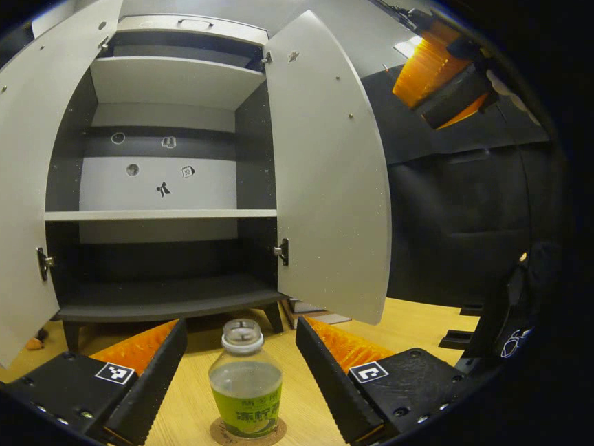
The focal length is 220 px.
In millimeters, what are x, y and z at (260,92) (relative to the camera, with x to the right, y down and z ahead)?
(-79, -421, 520)

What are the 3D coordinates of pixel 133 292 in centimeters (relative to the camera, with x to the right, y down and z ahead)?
(-34.7, 17.8, 36.1)

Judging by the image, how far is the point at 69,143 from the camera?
0.246m

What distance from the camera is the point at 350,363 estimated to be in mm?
88

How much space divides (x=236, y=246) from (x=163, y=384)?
1.966ft

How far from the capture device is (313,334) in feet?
0.401

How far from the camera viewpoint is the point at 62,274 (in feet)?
0.716

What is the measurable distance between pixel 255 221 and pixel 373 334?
442 millimetres

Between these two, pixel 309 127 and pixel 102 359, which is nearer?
pixel 102 359

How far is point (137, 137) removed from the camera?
1.519ft

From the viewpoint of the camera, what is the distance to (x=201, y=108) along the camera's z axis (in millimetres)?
590

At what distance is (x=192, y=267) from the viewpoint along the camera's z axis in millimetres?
565

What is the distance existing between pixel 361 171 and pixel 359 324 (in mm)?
440

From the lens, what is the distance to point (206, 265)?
0.594 metres

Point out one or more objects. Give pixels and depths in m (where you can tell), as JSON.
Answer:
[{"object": "clear bottle", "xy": [244, 379]}, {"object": "grey cabinet", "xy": [168, 215], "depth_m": 0.309}, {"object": "round cork coaster", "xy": [249, 443]}]

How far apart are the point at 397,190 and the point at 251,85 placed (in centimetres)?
80.2

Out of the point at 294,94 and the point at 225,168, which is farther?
the point at 225,168

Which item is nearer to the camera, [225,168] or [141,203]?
[141,203]
